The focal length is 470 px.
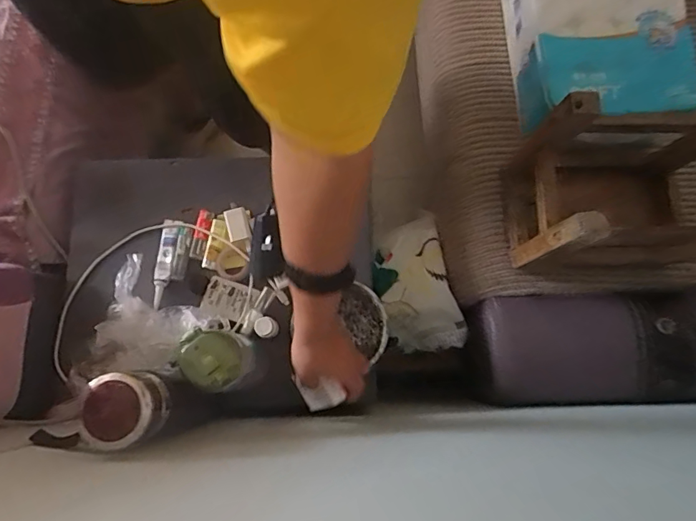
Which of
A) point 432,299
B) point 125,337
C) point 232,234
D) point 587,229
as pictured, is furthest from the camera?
point 432,299

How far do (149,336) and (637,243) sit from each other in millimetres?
788

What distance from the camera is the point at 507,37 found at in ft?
3.006

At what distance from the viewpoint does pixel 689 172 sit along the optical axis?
35.32 inches

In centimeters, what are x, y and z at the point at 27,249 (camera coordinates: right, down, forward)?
(-50.0, -1.7, 73.3)

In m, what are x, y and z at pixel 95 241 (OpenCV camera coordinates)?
(-0.408, -0.031, 0.759)

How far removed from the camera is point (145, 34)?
1.988ft

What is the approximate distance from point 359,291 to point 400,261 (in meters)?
0.160

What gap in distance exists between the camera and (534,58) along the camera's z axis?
773mm

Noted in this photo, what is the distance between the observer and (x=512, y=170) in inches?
32.61

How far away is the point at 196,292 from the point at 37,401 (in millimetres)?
273

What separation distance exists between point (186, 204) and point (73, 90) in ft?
1.005

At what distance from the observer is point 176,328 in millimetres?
687

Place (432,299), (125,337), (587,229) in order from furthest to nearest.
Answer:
(432,299)
(125,337)
(587,229)

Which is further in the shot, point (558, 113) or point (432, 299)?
point (432, 299)

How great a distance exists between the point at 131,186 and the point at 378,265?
444mm

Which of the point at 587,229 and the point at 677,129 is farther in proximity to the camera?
the point at 677,129

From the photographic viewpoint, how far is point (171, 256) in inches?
29.43

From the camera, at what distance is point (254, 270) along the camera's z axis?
49.6 centimetres

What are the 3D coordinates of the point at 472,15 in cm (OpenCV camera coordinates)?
(27.4, -53.9, 103.5)

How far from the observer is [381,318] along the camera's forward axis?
73.4 centimetres

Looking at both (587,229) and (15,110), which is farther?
(15,110)

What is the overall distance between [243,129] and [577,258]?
2.129 ft
